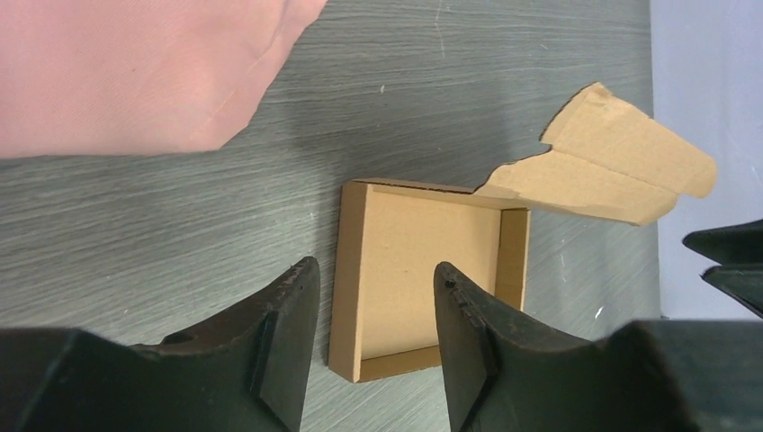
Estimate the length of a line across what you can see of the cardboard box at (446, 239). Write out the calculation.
Real size ≈ 21.1 cm
Opposite edges: (333, 311), (644, 115)
Size in pixels = √((644 − 333)² + (311 − 115)²) = 368 px
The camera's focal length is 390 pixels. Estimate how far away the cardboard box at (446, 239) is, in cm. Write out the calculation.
Depth = focal length × real size / size in pixels = 390 × 21.1 / 368 = 22.4 cm
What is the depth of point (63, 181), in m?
0.178
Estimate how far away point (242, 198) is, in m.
0.231
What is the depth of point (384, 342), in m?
0.307
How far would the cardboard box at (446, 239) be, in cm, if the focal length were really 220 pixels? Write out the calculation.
Depth = focal length × real size / size in pixels = 220 × 21.1 / 368 = 12.6 cm
